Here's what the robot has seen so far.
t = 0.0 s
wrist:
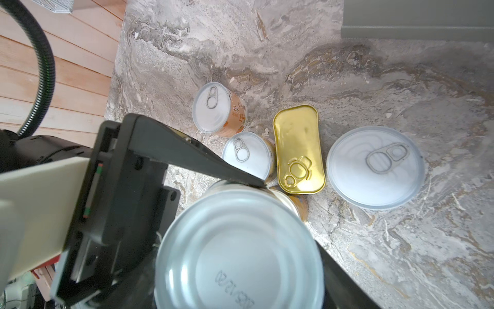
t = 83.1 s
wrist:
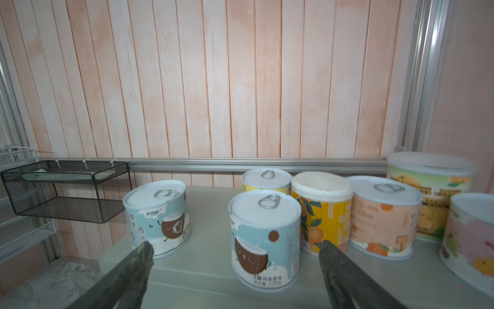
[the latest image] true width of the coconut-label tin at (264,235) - 0.07 metres
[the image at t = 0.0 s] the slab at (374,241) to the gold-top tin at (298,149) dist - 0.14 metres
